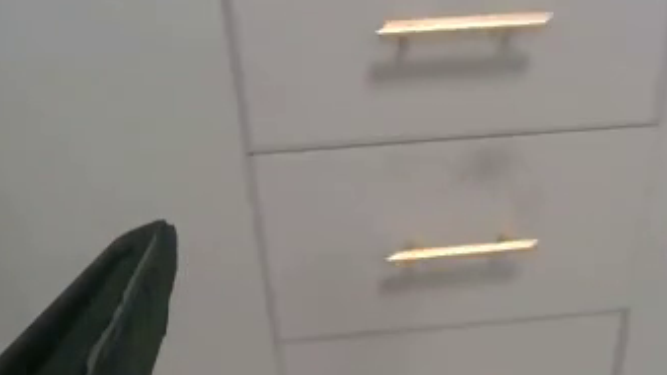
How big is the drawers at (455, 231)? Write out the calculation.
Real span ≈ 40.9 cm
Endpoints: (268, 247), (642, 217)
Apparent span = √((642 − 268)² + (247 − 217)²) = 375 px
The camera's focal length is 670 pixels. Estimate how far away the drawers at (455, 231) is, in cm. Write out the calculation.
Distance from the camera = focal length × real span / apparent span = 670 × 40.9 / 375 = 73.1 cm
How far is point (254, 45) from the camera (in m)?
0.594
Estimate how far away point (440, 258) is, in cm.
72.8
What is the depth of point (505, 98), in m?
0.643
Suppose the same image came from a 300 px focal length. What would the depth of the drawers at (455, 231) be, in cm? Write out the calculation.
Distance from the camera = focal length × real span / apparent span = 300 × 40.9 / 375 = 32.7 cm
